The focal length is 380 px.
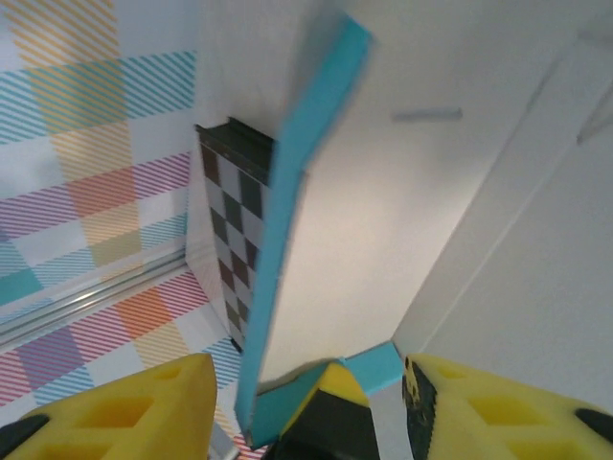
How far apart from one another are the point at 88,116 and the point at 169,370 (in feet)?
1.450

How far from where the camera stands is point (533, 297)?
21.0 cm

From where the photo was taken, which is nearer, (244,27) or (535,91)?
(535,91)

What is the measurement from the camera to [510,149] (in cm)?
19.1

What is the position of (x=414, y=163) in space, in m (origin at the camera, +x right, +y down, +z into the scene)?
(0.050, -0.030, 0.169)

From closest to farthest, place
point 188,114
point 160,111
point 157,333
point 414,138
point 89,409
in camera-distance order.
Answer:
1. point 89,409
2. point 414,138
3. point 160,111
4. point 188,114
5. point 157,333

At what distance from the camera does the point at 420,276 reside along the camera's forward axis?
263 mm

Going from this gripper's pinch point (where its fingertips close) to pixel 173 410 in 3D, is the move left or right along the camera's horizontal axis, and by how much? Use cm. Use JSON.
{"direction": "left", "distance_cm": 2.4}

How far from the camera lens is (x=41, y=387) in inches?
26.25

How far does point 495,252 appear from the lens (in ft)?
0.719

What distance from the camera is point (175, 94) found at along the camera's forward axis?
475 mm

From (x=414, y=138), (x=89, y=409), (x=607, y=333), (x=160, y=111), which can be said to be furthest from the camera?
(x=160, y=111)

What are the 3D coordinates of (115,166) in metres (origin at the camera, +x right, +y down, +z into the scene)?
(-0.259, -0.090, 0.519)

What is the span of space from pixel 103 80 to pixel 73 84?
3.0cm

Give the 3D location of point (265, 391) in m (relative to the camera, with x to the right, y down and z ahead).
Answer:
(-0.023, 0.099, 0.233)

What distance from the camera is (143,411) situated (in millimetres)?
72

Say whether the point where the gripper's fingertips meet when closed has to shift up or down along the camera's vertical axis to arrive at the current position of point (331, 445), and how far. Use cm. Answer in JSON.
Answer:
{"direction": "down", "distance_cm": 8.6}

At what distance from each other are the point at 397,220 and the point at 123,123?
0.406m

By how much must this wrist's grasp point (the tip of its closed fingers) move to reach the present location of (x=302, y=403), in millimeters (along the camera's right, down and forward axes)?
(-1, 75, 147)

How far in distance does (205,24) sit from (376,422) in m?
0.454

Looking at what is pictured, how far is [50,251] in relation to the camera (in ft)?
1.936

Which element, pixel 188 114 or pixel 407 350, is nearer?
pixel 407 350

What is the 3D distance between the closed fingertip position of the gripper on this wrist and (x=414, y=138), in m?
0.108

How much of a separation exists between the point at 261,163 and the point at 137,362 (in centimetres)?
59.0

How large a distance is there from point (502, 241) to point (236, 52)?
28.9 centimetres

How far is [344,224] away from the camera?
0.171 meters

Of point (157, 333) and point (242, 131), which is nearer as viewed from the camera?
point (242, 131)
